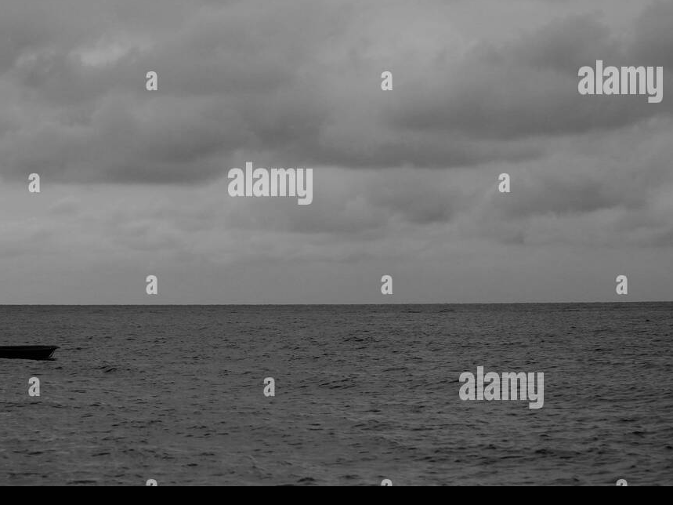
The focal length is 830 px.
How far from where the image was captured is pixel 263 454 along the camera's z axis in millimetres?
29944

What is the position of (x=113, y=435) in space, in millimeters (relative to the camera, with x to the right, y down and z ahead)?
(-9065, 7429, 33197)

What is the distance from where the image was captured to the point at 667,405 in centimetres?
4403

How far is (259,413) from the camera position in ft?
133

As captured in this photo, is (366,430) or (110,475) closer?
(110,475)

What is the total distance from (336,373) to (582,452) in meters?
32.6

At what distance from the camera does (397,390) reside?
168 ft

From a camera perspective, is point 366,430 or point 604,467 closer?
point 604,467

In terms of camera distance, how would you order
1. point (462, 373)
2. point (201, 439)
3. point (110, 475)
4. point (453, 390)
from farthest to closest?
1. point (462, 373)
2. point (453, 390)
3. point (201, 439)
4. point (110, 475)

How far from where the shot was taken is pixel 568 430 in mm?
36066

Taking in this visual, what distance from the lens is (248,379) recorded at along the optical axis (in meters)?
58.0

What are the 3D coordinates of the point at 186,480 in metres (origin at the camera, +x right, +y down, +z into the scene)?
(-4.71, 7.11, 25.80)

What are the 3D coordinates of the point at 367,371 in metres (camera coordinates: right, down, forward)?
(2.30, 9.14, 64.49)

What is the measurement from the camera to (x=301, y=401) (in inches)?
1798

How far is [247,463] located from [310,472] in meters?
2.42

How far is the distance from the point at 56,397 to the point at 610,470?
2896 centimetres

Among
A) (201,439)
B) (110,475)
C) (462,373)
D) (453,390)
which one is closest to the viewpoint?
(110,475)

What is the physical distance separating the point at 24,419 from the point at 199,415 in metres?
8.03

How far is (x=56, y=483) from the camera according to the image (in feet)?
82.0

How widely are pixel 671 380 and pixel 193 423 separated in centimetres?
3441
